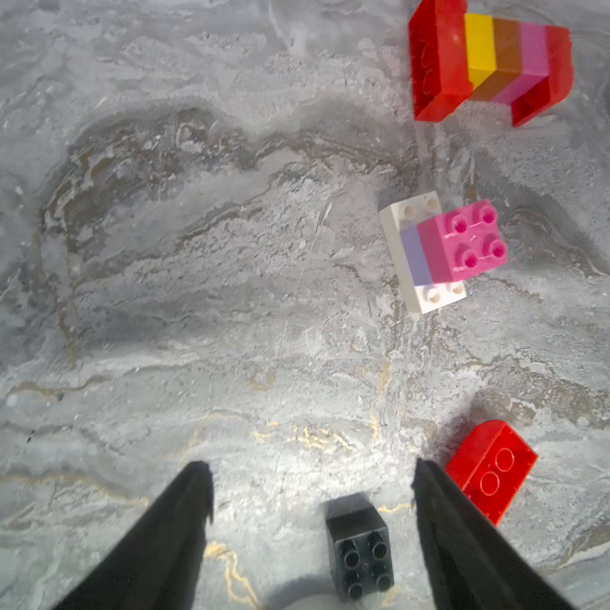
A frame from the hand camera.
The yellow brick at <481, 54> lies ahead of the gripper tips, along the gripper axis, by 0.178 metres.
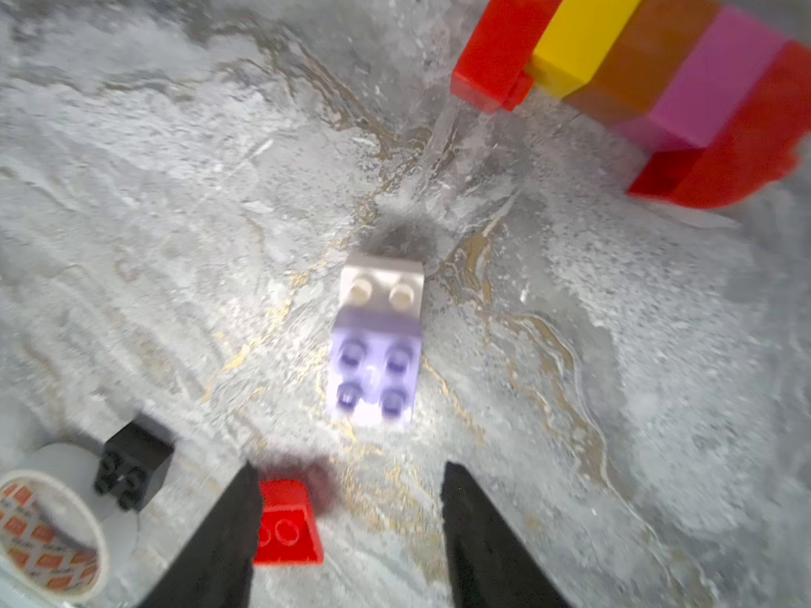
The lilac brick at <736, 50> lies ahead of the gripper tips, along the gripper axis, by 0.062 metres.
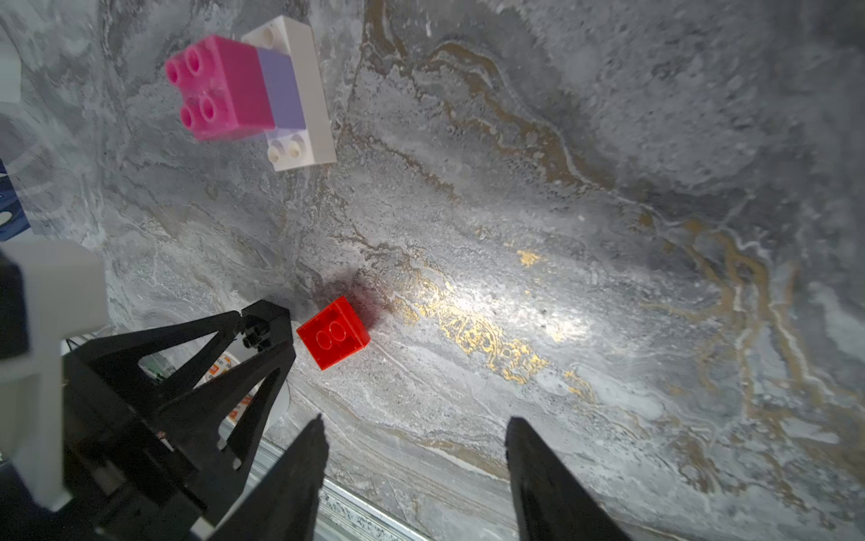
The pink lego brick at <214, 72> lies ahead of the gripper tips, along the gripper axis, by 0.075 metres.
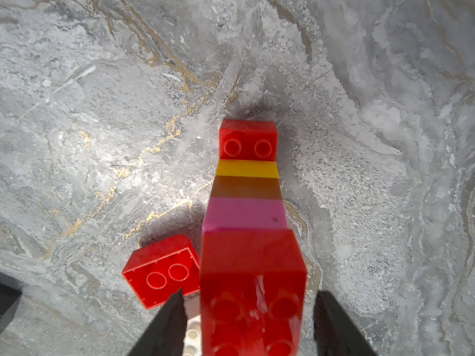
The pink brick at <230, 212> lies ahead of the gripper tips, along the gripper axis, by 0.024 metres.
